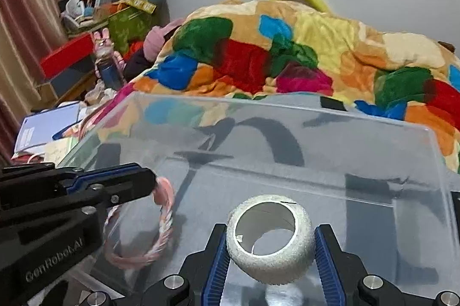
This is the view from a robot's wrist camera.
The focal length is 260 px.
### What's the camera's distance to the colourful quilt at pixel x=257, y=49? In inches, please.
In this image, the depth of the colourful quilt at pixel x=257, y=49 is roughly 23.7 in.

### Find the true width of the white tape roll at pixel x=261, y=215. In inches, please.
The span of the white tape roll at pixel x=261, y=215 from edge to edge is 1.4 in.

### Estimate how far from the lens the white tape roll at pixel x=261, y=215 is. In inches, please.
Relative to the camera, the white tape roll at pixel x=261, y=215 sits at a depth of 4.7 in.

